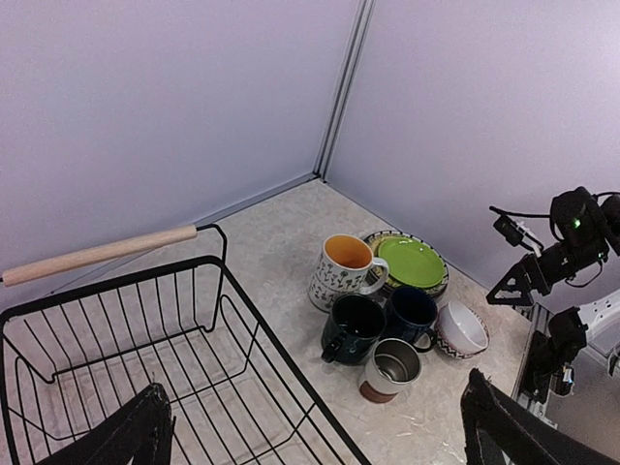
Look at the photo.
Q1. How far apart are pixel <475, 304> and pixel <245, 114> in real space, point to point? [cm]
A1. 65.2 centimeters

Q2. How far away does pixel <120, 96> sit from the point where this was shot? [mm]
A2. 428 millimeters

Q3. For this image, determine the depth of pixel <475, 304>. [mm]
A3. 710 millimeters

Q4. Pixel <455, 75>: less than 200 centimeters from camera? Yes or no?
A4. yes

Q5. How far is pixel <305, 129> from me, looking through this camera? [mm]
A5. 870 millimeters

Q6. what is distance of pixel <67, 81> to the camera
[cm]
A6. 34.6 centimeters

